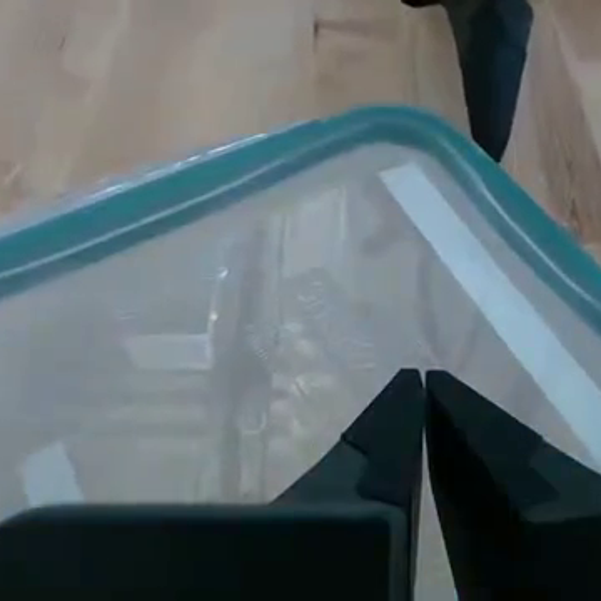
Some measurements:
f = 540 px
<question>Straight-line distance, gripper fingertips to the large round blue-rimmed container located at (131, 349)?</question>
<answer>10.6 centimeters</answer>
